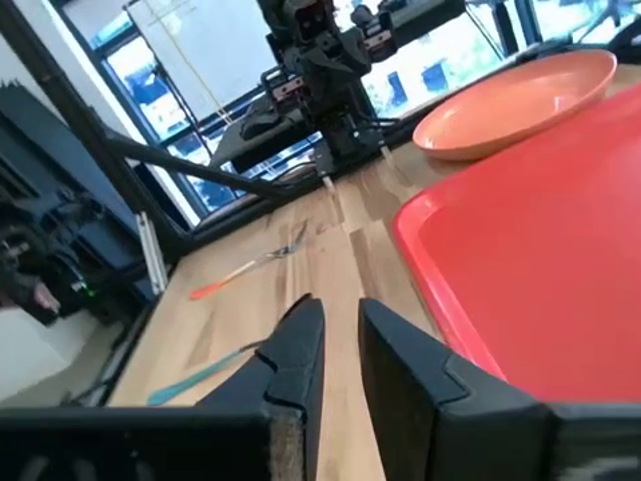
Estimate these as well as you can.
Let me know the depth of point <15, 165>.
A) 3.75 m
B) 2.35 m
B)
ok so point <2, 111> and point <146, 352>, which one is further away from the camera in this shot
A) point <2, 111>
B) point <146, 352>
A)
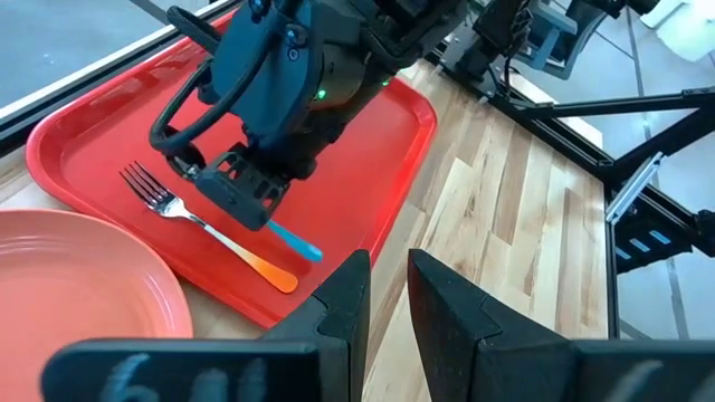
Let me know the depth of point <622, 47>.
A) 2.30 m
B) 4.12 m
B)
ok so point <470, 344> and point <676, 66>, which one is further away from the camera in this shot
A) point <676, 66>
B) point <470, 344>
A)
